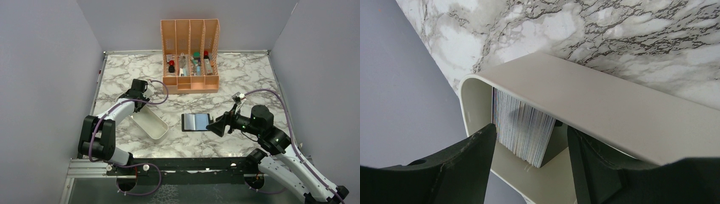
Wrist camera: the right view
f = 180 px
I'm aiming for the oblong white tray located at (598, 98): left or right from here? Return JSON.
Answer:
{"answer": "right"}
How far left or right should I steer the arm to line up with the credit cards located at (523, 128) in metres? Return JSON. Positive means right.
Answer:
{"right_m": -0.008}
